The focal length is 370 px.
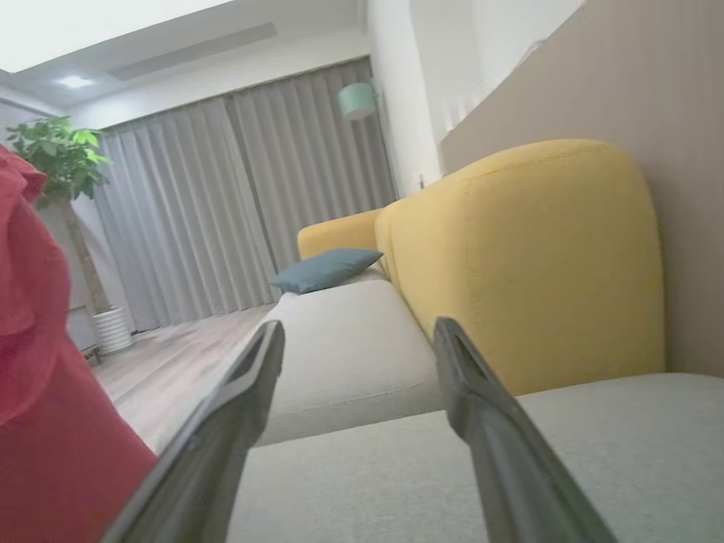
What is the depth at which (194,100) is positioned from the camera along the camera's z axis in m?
3.58

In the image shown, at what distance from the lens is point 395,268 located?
1.65 meters

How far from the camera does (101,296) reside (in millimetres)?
3156

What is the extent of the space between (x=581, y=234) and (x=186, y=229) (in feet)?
12.70

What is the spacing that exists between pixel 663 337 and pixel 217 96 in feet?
13.11

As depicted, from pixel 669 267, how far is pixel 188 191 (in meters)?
3.93

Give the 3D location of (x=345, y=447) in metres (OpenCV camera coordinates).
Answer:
(-0.020, 0.202, 0.411)

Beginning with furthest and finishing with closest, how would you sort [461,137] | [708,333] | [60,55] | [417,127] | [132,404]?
[60,55], [417,127], [132,404], [461,137], [708,333]

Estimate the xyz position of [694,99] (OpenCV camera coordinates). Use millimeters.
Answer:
(412, -213, 467)

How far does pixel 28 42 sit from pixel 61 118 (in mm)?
624

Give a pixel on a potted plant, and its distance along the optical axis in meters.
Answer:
[63,151], 2.900 meters

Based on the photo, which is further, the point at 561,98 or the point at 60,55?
the point at 60,55

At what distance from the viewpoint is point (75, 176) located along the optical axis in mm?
2937

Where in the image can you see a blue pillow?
(327, 269)

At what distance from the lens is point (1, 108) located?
286.9cm

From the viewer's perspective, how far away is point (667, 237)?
54.3 cm

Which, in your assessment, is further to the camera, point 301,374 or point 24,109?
point 24,109

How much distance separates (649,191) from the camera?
1.857 ft

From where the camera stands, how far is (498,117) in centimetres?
108.5

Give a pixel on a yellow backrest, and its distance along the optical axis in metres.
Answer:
[535,249], 0.523 metres
